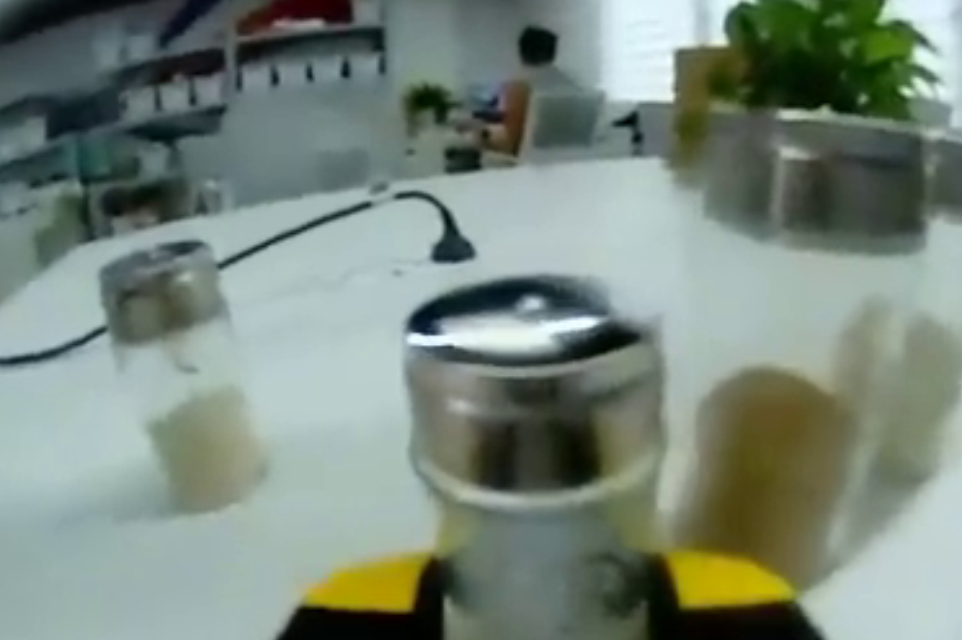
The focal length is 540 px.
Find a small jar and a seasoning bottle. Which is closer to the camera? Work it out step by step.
Small jar: at (163, 300), depth ≈ 13.5 cm
Seasoning bottle: at (530, 378), depth ≈ 6.9 cm
Depths: 6.9 < 13.5
Closer to the camera: seasoning bottle
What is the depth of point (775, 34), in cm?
69.6
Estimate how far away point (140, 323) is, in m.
0.132
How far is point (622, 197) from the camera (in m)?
0.713
